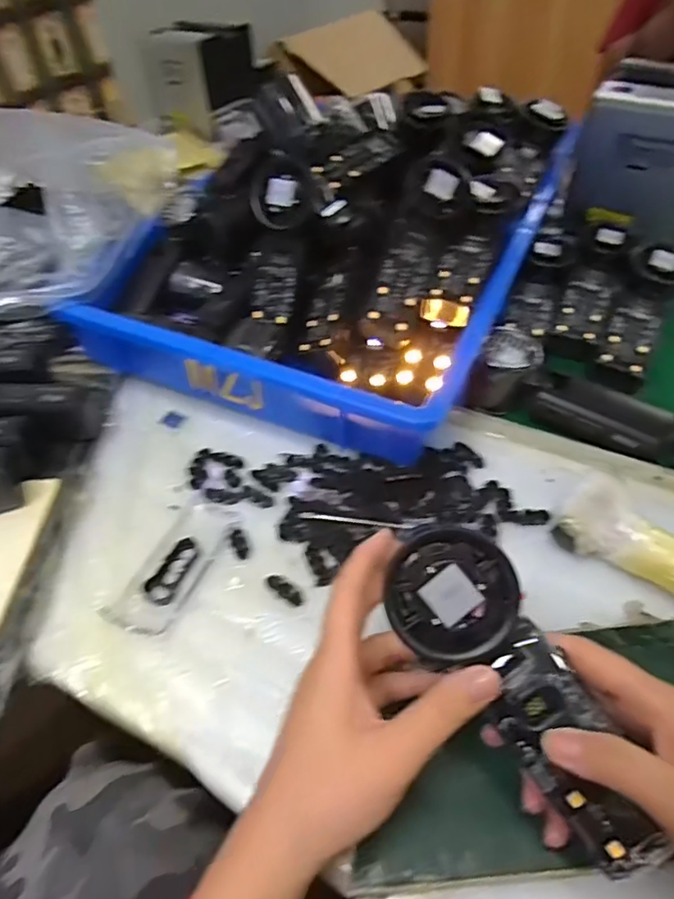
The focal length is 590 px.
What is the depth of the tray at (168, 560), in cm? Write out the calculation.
Opposite edges: (223, 507), (126, 629)
Physical size ≈ 10.9 cm
Size in pixels = √((223 - 126)² + (629 - 507)²) = 156 px
Depth = focal length · physical size / size in pixels = 590 · 10.9 / 156 = 41.2 cm
